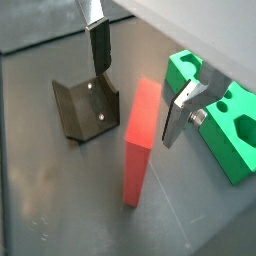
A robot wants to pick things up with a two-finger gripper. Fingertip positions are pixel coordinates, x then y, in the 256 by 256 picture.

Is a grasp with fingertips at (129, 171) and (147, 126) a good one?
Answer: No

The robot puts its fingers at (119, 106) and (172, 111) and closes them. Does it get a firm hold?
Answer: Yes

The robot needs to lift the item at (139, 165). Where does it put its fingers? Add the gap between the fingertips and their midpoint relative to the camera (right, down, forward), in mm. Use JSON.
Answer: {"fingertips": [[121, 125], [162, 138]], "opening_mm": 48, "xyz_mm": [19, 4, 178]}

